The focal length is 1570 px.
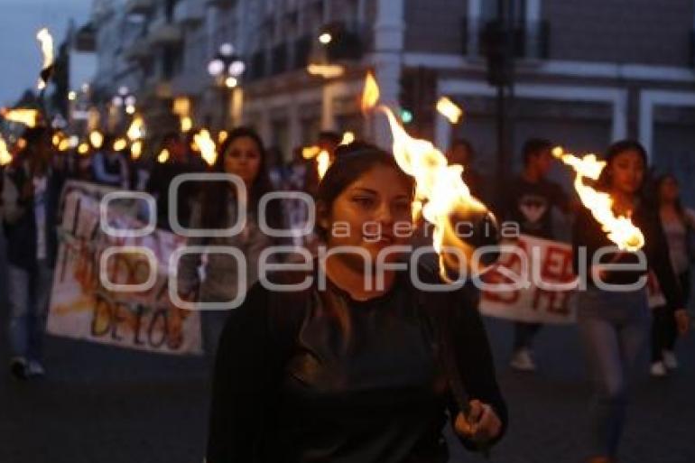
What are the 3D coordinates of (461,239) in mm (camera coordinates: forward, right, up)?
(3468, 252, -18)

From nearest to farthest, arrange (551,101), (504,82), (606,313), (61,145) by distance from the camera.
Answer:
(606,313) < (61,145) < (504,82) < (551,101)

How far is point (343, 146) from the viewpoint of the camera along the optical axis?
3.93m

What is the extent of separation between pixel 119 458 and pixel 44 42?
12.5 ft

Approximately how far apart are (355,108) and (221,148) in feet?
92.9

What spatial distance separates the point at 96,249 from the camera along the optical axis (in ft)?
38.7

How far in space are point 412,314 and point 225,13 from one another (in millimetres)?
52694

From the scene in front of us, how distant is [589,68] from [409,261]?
3218cm

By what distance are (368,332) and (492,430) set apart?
1.15ft

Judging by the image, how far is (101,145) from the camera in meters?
19.7

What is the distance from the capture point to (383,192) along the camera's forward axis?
142 inches

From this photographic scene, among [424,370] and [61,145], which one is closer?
[424,370]

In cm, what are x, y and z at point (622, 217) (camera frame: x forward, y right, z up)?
(668, 117, 6)

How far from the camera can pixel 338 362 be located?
3.50 m

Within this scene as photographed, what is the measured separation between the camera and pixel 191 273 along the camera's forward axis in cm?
899

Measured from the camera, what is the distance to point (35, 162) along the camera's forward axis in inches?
436

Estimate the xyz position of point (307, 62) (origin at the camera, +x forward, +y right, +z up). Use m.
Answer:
(40.31, -1.03, 4.32)

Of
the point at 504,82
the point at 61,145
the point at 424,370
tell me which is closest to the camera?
the point at 424,370

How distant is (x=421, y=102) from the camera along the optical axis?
72.1ft

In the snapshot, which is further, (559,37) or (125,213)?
(559,37)

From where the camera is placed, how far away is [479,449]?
3.59 meters

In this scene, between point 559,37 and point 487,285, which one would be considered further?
point 559,37

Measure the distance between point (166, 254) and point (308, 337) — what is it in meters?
8.19
